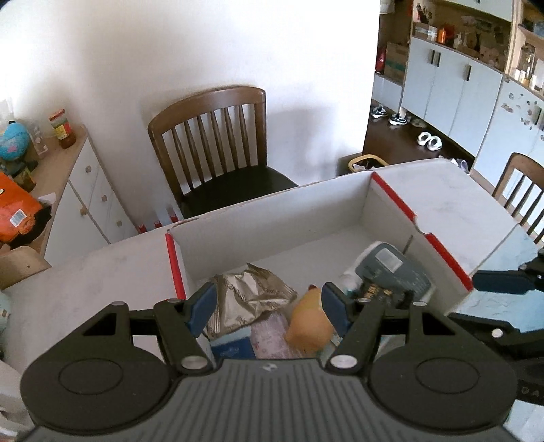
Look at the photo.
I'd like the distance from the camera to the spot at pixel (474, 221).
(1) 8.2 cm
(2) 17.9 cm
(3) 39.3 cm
3

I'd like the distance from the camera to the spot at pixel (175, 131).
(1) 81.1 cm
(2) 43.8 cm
1

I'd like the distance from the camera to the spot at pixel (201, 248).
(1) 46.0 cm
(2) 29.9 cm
2

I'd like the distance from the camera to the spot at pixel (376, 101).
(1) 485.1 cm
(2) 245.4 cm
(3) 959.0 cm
2

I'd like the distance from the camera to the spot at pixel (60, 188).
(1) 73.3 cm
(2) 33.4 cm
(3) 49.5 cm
3

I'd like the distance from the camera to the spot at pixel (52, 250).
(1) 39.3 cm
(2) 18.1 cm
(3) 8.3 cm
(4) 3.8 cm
1

